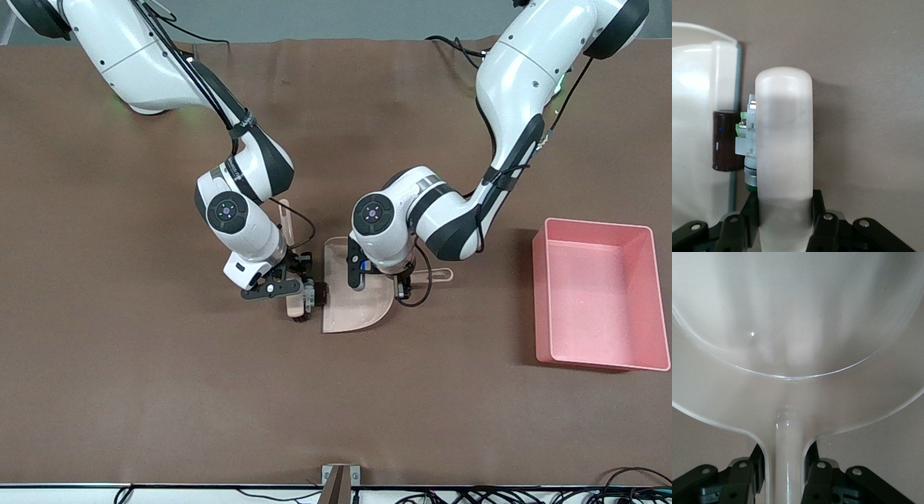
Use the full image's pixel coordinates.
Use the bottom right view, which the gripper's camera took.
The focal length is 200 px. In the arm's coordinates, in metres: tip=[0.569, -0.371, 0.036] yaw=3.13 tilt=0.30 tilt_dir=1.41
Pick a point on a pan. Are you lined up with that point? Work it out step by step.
Pan: at (787, 331)
Spot straight below the gripper: (787, 457)
Error right in the image ≈ 0.000 m
Error up in the image ≈ 0.094 m
Image right, in the arm's axes = (cos(yaw), sin(yaw)) = (cos(3.13), sin(3.13)) = (-1.000, 0.012)
Image up, in the arm's axes = (-sin(yaw), cos(yaw)) = (-0.012, -1.000)
Move = error right · image right + error up · image up = 0.000 · (-1.000, 0.012) + 0.094 · (-0.012, -1.000) = (-0.001, -0.094) m
New position = tip + move = (0.569, -0.371) + (-0.001, -0.094) = (0.568, -0.465) m
Length of the move = √((-0.001)² + (-0.094)²) = 0.094 m
Lined up (within 0.02 m)? 0.094 ≥ 0.02, so no
